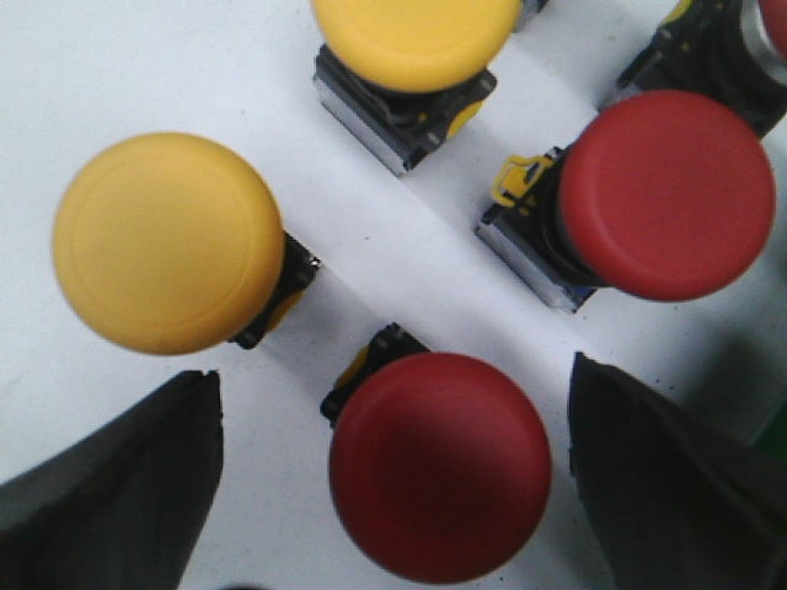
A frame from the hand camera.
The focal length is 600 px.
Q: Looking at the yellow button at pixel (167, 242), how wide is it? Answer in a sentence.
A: The yellow button at pixel (167, 242) measures 3.7 centimeters across.
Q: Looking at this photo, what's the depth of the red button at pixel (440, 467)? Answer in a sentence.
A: The distance between the camera and the red button at pixel (440, 467) comes out to 10.0 centimeters.
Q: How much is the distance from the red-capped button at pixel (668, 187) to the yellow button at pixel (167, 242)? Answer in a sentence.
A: The red-capped button at pixel (668, 187) and the yellow button at pixel (167, 242) sit about 8.6 centimeters from each other.
